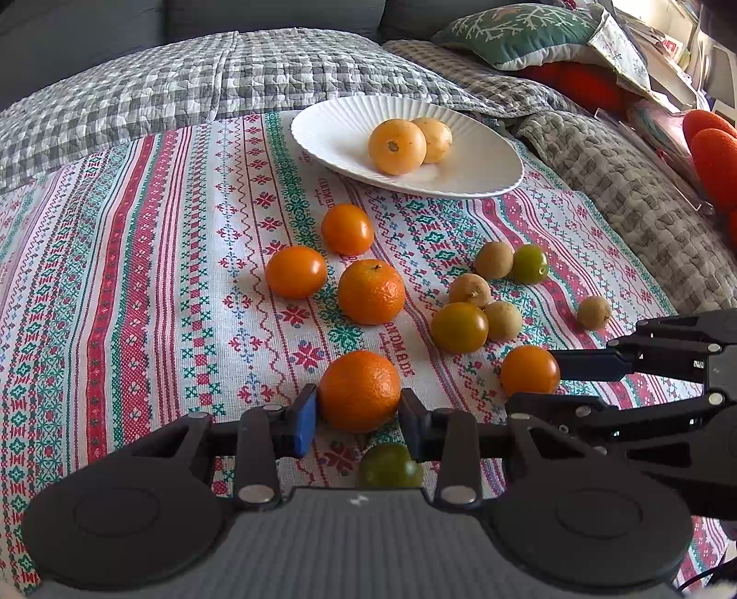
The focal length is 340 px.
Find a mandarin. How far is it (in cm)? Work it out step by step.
Pixel: (359, 391)
Endpoints: (358, 350), (362, 434)
Size in pixels = √((362 - 358)² + (434 - 350)²) = 84 px
True size ≈ 3.6 cm
Distance from the camera = focal length · true size / size in pixels = 340 · 3.6 / 84 = 14.6 cm
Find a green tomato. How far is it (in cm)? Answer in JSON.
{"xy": [389, 465], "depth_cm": 13.1}
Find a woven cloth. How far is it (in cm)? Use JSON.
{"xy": [138, 276], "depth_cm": 19.2}
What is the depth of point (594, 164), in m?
0.33
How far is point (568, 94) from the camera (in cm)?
47.2
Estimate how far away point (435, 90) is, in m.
0.38
